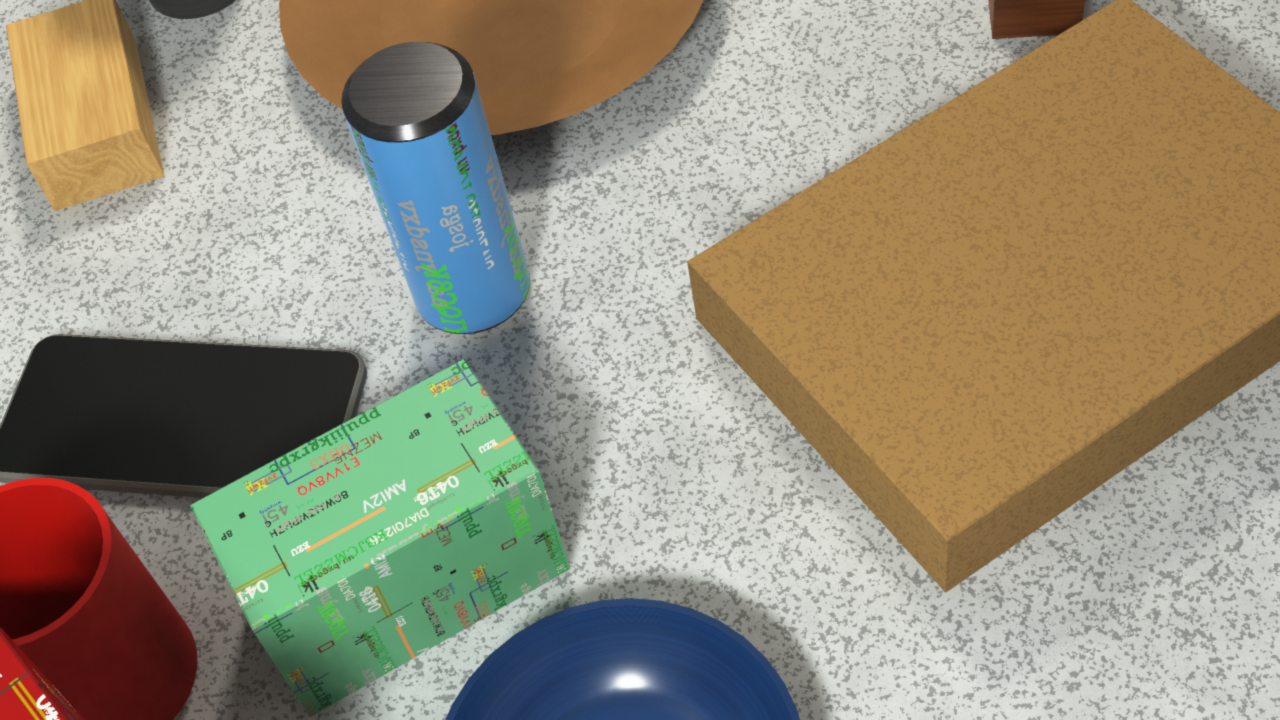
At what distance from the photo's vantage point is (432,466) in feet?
2.147

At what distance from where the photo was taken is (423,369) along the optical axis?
77.6cm

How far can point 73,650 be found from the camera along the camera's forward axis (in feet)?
2.050

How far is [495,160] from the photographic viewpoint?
72.5 cm

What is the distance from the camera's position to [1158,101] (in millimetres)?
758

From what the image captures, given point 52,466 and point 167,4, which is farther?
point 167,4

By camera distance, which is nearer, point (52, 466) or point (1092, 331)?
point (1092, 331)

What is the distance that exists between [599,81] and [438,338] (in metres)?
0.153

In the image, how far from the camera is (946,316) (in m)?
0.707

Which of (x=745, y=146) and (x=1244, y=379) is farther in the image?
(x=745, y=146)

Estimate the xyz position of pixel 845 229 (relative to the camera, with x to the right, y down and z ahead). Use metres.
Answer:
(0.086, -0.054, 0.739)

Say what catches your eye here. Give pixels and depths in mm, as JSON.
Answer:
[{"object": "phone", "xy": [169, 411], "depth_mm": 769}, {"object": "block", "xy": [82, 103], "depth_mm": 848}]

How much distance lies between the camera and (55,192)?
849 millimetres

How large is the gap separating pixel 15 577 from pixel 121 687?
6.6 cm

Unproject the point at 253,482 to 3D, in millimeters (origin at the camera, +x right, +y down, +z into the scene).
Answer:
(-144, 46, 660)

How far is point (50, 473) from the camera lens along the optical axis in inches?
29.84

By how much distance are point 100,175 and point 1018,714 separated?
0.495m

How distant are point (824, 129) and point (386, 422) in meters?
0.276
